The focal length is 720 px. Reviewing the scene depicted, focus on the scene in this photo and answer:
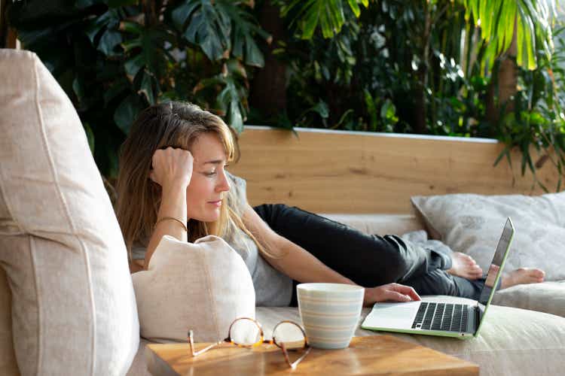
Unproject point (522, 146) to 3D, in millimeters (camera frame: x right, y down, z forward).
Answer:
(1148, -200, 3436)

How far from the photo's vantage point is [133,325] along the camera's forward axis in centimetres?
112

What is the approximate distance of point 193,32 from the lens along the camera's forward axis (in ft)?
8.40

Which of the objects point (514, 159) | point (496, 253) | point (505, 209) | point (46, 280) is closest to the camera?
point (46, 280)

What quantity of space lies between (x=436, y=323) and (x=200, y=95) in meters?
1.63

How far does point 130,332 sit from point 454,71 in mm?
3183

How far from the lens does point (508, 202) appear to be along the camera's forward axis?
9.37ft

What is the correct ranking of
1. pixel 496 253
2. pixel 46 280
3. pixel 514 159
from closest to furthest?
pixel 46 280 → pixel 496 253 → pixel 514 159

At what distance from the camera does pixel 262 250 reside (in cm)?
191

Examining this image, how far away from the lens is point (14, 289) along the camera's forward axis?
3.43 feet

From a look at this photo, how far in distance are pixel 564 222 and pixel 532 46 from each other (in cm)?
70

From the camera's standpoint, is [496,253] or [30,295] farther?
[496,253]

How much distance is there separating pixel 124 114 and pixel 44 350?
1614 millimetres

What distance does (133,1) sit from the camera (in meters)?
2.43

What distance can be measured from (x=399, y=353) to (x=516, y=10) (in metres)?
2.05

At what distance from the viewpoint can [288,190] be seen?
10.1ft

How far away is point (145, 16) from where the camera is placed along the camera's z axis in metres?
2.71

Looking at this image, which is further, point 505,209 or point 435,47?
point 435,47

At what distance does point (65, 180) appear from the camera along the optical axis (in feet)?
3.38

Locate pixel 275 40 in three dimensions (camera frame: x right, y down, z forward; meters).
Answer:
(-0.03, -0.68, 3.31)

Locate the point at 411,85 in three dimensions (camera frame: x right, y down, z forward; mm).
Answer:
(687, -547, 3816)

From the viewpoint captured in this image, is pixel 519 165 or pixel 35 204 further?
pixel 519 165

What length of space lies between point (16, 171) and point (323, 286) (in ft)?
1.51
